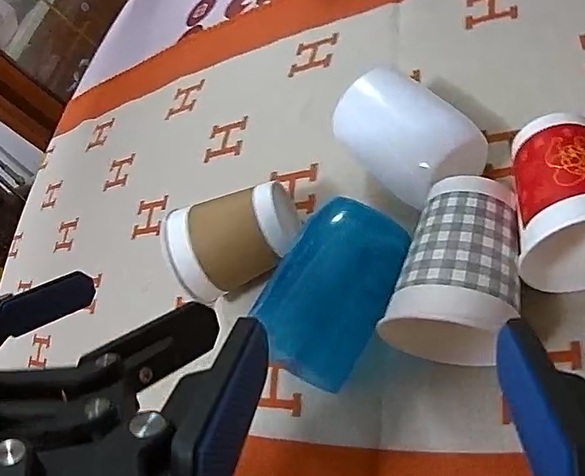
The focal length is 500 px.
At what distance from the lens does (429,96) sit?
289mm

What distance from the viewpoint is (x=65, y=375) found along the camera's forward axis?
135mm

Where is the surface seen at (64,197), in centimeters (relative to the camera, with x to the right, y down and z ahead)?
(-31.4, -4.9, 62.6)

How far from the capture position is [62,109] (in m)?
1.358

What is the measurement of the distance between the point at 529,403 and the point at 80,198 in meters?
0.604

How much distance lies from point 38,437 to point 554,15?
402 mm

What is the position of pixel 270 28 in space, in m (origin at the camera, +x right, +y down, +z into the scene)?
(-0.031, -0.229, 0.516)

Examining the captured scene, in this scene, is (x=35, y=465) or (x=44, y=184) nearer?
(x=35, y=465)

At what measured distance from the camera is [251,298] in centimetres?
36.8

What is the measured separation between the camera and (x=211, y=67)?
21.44 inches

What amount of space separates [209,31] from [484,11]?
1.196ft

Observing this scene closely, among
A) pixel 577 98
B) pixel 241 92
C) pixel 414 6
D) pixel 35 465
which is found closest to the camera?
pixel 35 465

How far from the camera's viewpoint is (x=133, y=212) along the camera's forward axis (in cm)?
50.6

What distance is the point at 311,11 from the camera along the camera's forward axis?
486 mm

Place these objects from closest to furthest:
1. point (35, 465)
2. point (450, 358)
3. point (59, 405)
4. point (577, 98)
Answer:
point (35, 465)
point (59, 405)
point (450, 358)
point (577, 98)

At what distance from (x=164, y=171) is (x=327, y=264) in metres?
0.288

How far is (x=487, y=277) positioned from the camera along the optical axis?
0.214 meters

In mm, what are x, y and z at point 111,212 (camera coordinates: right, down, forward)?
(-205, -25, 534)

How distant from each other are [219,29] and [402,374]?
0.481m

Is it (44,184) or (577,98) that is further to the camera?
(44,184)

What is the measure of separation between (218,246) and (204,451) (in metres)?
0.262

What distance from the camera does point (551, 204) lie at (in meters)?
0.203

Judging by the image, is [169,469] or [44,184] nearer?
[169,469]
